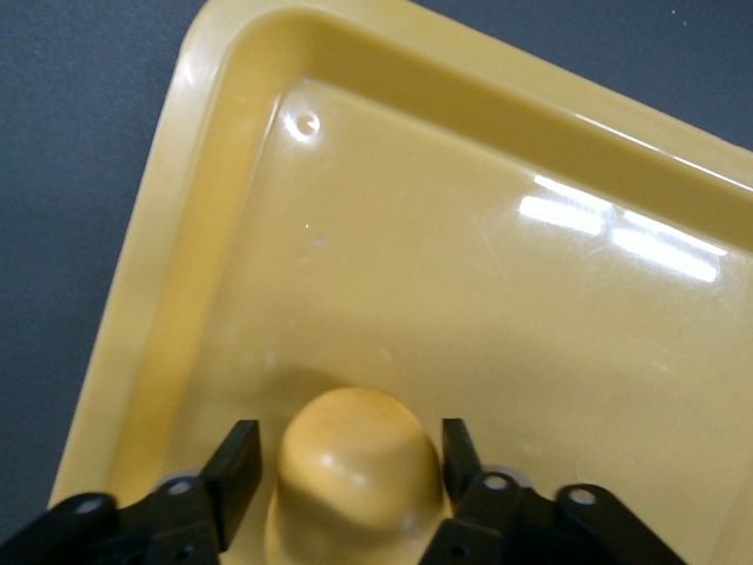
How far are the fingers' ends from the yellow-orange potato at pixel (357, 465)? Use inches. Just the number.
1.5
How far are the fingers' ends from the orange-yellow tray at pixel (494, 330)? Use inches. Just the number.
3.0
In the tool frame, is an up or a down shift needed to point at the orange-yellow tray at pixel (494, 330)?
up
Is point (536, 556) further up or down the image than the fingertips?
down
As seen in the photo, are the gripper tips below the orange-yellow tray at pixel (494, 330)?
yes
